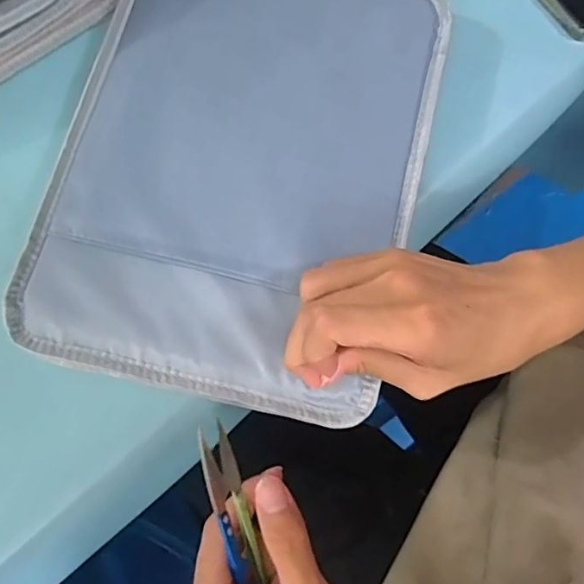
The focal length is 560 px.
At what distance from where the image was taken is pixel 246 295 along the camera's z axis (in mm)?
340

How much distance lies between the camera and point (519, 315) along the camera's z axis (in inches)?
12.08

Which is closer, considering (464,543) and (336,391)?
(336,391)

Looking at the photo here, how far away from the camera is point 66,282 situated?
0.336 meters

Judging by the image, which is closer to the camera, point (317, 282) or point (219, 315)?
point (317, 282)

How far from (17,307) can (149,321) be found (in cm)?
7.9

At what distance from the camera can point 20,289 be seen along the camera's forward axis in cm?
33.1

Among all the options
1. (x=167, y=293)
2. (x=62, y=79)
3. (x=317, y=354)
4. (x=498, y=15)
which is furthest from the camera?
(x=498, y=15)

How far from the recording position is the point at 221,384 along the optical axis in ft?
1.080

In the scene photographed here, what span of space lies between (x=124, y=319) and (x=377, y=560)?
29.5 cm

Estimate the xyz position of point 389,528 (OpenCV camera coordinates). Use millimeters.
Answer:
(81, 199, 476)

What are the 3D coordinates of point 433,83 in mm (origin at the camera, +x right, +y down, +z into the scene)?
(96, -142, 384)

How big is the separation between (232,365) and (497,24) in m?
0.332

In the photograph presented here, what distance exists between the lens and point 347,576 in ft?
1.497

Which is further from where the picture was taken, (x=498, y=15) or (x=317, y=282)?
(x=498, y=15)

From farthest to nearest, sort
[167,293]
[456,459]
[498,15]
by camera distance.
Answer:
[456,459]
[498,15]
[167,293]

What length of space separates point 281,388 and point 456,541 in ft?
0.775

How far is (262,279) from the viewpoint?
0.340 m

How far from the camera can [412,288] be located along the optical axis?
28.0 centimetres

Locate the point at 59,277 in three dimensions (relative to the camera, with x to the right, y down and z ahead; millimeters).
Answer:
(-143, -9, 337)

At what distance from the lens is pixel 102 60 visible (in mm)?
372

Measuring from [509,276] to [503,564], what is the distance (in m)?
0.257

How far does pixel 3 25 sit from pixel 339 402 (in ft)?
1.119
